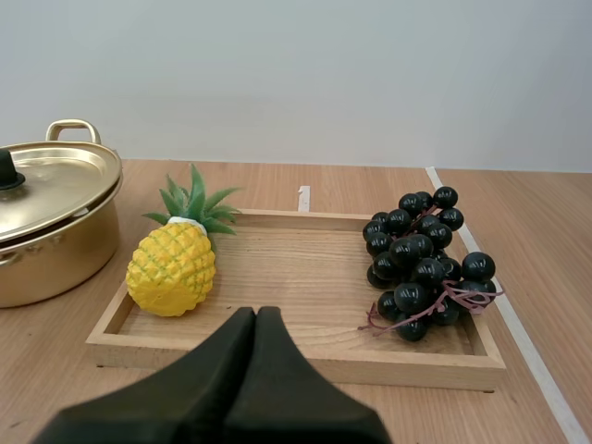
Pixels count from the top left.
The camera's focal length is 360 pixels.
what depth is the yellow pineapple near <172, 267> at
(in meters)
0.23

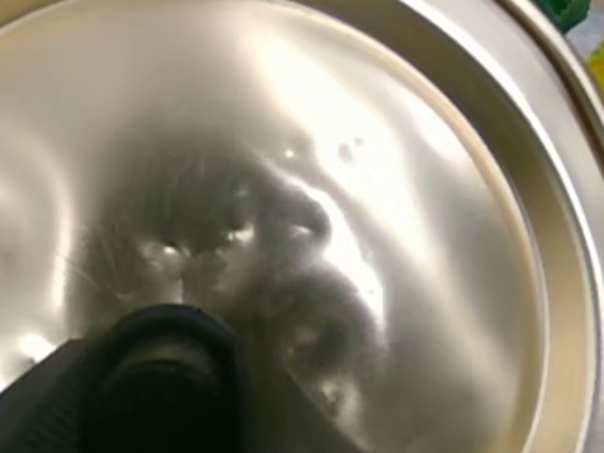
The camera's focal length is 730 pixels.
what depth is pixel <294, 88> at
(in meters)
0.15

